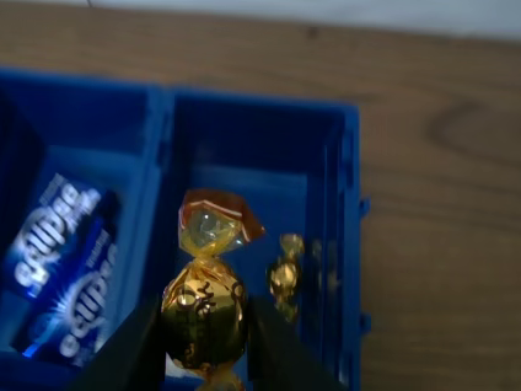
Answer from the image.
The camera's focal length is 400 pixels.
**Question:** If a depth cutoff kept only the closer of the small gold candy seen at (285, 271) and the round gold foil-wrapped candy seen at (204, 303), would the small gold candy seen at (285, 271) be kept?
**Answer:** no

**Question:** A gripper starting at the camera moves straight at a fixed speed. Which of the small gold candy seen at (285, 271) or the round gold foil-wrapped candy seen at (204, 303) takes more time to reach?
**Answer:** the small gold candy

